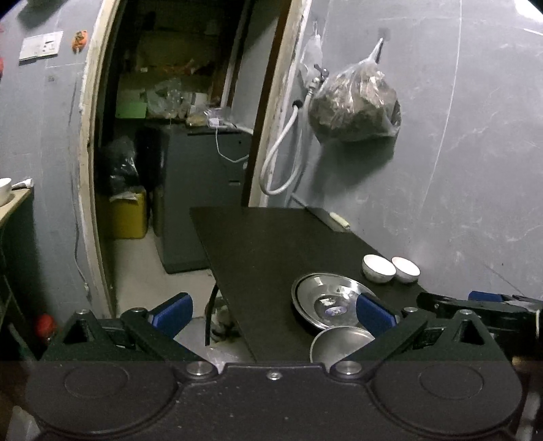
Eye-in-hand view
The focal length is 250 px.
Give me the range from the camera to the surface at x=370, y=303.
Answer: 4.8 inches
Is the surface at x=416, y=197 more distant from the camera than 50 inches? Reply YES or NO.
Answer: NO
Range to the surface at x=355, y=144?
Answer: 30.2 inches
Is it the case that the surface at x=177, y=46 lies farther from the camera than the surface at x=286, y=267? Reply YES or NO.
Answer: YES
